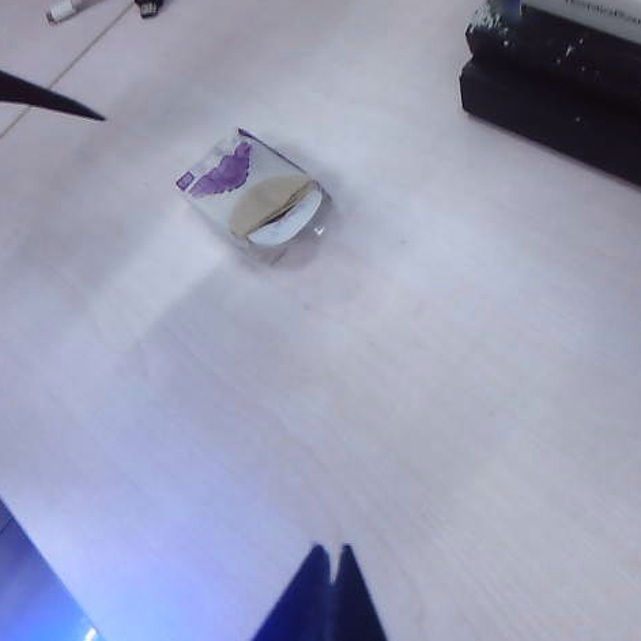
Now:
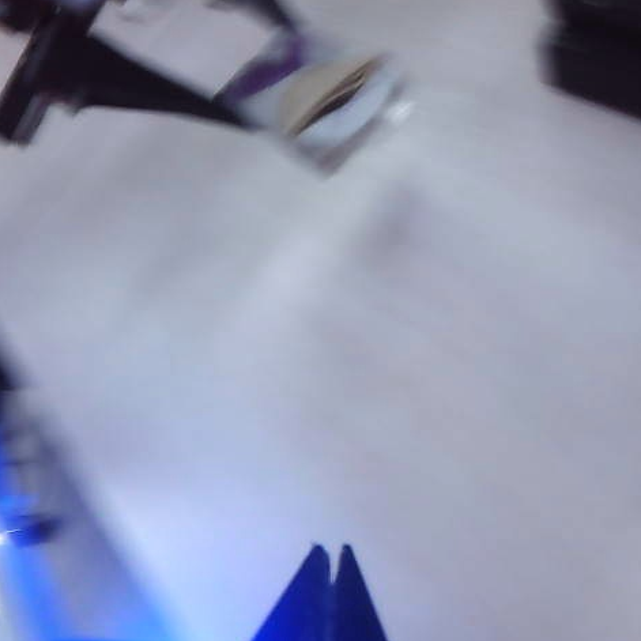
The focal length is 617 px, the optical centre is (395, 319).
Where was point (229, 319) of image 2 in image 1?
[126, 315]
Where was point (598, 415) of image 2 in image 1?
[480, 396]
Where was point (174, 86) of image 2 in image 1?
moved
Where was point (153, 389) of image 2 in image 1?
[42, 387]
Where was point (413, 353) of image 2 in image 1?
[314, 345]
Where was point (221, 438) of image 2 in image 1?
[118, 433]
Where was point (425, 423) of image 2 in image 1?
[326, 410]
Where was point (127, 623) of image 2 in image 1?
[19, 623]
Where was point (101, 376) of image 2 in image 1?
out of view
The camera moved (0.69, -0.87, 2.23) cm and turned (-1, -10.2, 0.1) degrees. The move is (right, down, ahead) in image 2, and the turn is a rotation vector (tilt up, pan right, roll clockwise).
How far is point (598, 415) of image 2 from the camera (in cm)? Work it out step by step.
In image 1: (480, 396)
Lens distortion: small
Corrected for the turn = (480, 396) rotated by (1, 10.2, -0.1) degrees = (596, 388)
Parallax in y = 388 - 415 = -27 px
Pixels from centre = 388 - 319 = 69 px
Depth = (focal length × move down - pixels from centre × move ahead) / parallax = (617 × (-0.87) - 69 × 2.23) / (-27) = (-536.79 - 153.87) / (-27) = -690.66 / (-27) = 25.6 cm
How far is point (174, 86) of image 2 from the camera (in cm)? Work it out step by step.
In image 1: it moved, so can't triangulate
Depth ≈ 26.7 cm
